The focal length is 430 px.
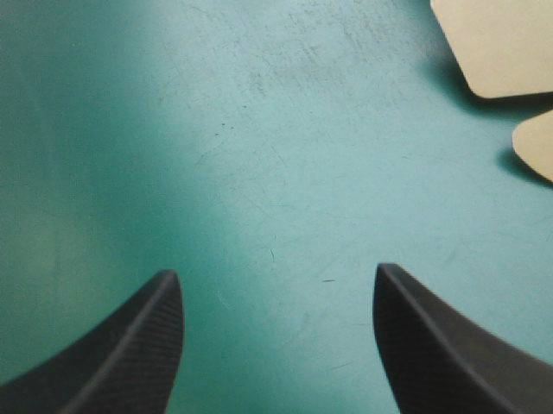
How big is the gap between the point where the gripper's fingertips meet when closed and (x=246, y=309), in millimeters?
231

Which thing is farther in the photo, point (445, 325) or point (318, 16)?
point (318, 16)

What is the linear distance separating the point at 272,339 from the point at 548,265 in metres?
0.218

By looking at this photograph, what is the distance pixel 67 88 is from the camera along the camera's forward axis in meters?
0.480

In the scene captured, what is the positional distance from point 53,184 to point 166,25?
9.00 inches

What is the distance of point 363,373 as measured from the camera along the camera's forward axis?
1.017 feet

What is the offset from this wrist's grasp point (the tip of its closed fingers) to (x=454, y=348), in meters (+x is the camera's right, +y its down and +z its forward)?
(0.030, -0.003, -0.045)

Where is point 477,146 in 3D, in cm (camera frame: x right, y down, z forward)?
(18.3, -3.6, 38.7)

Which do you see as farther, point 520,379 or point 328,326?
point 328,326

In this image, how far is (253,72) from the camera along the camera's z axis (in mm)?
461

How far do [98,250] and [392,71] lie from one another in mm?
333

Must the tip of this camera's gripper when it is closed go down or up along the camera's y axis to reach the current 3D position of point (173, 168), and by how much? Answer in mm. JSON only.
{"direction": "up", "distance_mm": 48}

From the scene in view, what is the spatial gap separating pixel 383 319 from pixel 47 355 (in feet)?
1.067

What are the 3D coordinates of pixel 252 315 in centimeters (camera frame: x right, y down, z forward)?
(-1.6, 10.2, 33.8)

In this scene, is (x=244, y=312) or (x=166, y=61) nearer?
(x=244, y=312)

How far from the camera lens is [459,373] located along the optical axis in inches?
2.72

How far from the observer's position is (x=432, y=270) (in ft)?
1.109

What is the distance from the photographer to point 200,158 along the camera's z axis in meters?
0.415

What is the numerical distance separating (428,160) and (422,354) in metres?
0.323

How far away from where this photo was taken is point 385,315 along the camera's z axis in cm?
10.8

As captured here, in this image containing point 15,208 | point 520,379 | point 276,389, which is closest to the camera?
point 520,379

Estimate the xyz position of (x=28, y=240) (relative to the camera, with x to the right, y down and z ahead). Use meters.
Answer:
(-0.222, 0.050, 0.392)

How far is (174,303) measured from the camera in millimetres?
110

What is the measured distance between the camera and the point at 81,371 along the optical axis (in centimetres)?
7.2

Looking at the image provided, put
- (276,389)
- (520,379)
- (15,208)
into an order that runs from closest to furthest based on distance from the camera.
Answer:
(520,379) → (276,389) → (15,208)

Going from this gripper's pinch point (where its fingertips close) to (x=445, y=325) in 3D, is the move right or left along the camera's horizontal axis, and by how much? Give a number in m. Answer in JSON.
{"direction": "right", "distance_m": 0.032}

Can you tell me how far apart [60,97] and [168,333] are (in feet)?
1.460
